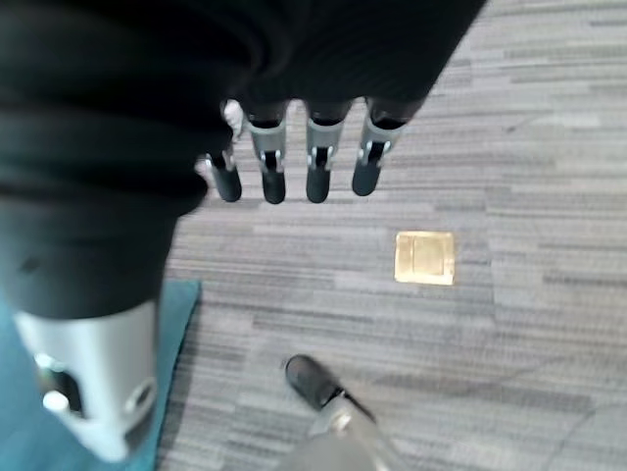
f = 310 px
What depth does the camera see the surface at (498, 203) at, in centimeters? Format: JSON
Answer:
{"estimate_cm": 64.9}
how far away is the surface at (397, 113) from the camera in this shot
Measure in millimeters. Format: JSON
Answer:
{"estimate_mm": 94}
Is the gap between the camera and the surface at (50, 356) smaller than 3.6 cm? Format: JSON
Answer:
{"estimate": false}
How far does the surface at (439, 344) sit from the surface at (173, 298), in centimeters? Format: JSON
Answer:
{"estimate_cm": 54.9}
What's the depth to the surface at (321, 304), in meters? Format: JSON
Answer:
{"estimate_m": 0.641}
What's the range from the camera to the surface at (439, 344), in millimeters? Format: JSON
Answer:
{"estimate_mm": 568}
